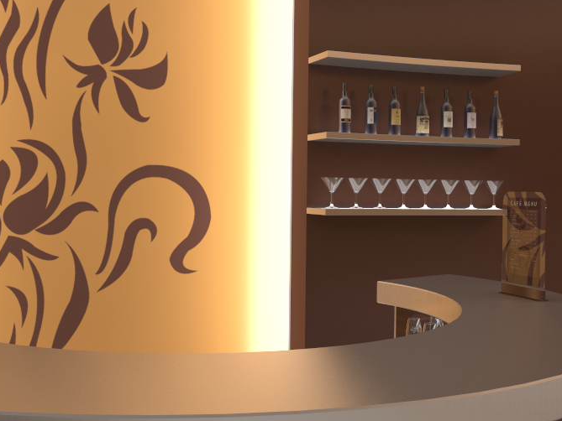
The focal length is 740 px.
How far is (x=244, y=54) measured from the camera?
4.92 metres

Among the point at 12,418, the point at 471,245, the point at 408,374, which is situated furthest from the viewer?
the point at 471,245

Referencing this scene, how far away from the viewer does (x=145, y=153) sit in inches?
181

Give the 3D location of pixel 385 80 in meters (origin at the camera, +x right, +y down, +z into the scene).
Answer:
(0.63, -0.78, 4.46)

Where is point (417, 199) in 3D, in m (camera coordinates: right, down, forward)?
(0.83, -0.07, 4.55)

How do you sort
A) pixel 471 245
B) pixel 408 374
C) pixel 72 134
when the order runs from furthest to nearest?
pixel 471 245, pixel 72 134, pixel 408 374

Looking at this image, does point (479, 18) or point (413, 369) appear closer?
point (413, 369)

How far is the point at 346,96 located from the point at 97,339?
6.75ft

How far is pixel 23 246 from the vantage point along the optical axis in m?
4.25

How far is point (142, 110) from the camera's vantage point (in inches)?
180

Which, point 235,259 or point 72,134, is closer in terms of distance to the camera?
point 72,134

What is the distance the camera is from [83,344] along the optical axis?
4441 mm

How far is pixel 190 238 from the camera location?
4.76 meters

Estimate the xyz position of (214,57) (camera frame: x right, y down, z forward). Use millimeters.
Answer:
(-430, -994, 4810)

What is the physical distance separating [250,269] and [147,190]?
2.94 ft

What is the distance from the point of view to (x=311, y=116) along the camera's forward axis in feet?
14.1

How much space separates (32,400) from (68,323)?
307 cm

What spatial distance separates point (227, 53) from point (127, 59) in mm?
684

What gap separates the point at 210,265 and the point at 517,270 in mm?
2346

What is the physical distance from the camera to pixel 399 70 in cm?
446

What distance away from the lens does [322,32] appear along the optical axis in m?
4.31

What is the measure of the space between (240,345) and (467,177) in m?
1.84

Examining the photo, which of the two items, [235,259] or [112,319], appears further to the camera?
[235,259]
